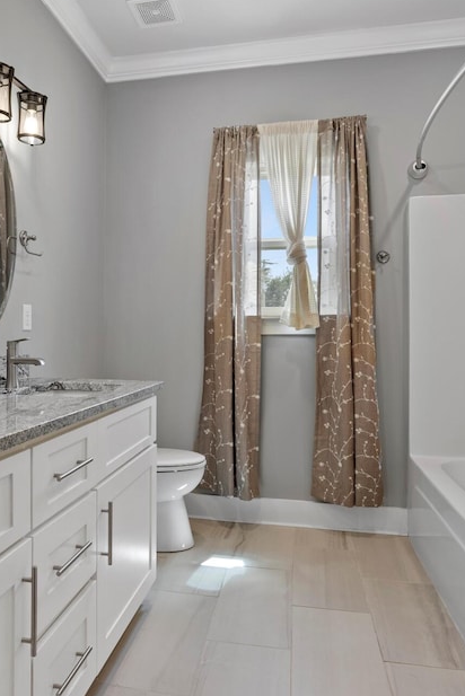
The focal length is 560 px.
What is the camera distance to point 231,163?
3.20 metres

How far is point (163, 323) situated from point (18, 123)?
1421mm

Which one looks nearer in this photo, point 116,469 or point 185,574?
point 116,469

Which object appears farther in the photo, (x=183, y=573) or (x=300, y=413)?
(x=300, y=413)

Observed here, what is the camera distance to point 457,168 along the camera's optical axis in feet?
10.2

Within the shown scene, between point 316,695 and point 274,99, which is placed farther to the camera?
point 274,99

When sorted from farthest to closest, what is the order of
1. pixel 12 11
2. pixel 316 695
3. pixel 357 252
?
pixel 357 252, pixel 12 11, pixel 316 695

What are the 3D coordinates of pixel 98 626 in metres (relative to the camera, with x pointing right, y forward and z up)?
(-0.39, 1.60, -0.81)

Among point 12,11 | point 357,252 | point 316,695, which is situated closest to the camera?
point 316,695

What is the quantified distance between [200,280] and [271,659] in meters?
2.04

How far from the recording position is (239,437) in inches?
124

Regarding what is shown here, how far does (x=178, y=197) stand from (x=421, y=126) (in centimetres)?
139

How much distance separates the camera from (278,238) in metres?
3.24

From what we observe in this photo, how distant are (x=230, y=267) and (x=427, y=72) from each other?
1.49 meters

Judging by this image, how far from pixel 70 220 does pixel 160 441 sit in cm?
140

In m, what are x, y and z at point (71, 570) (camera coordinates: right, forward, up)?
(-0.41, 1.39, -0.56)

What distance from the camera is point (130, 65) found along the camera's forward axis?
10.7 feet

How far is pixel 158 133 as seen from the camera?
3.34 meters

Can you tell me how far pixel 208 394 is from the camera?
10.6ft

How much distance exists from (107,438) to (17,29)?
5.83 ft

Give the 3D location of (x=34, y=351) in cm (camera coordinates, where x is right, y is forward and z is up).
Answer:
(-90, 248, -2)

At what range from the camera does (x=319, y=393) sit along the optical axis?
315cm

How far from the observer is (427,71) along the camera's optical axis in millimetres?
3131
